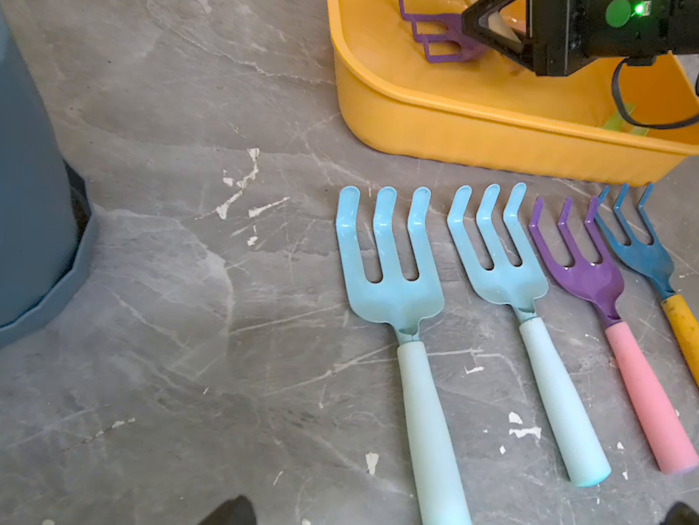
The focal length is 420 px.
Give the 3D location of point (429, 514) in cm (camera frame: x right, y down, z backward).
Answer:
(4.1, 12.1, -20.4)

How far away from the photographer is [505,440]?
9.55 inches

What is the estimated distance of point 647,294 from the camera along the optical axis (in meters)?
0.316

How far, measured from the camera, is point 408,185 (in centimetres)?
33.3

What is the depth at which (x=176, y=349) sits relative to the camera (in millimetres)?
250

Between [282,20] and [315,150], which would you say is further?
[282,20]

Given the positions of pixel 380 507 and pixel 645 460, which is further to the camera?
pixel 645 460

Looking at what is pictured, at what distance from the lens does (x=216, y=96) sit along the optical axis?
34.4 cm

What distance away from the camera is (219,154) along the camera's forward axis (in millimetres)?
319

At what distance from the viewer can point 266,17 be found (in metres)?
0.399

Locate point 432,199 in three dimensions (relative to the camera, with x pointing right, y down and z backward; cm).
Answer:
(6.8, -4.7, -33.0)

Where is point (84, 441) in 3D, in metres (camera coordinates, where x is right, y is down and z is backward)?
(-0.119, 0.079, -0.224)

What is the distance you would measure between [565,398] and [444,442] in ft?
0.289

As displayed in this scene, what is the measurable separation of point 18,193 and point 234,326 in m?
0.107

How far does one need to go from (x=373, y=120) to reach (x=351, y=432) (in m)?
0.201

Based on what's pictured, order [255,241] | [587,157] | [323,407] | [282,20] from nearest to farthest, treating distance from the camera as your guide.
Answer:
[323,407] → [255,241] → [587,157] → [282,20]

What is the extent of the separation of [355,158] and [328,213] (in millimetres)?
55

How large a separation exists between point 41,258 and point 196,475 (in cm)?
11.4

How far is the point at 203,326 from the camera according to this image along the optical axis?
0.845ft

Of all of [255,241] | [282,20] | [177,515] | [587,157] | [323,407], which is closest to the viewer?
[177,515]

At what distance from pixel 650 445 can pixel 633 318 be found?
99 millimetres

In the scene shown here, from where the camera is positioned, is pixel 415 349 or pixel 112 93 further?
pixel 112 93

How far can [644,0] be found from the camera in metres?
0.206
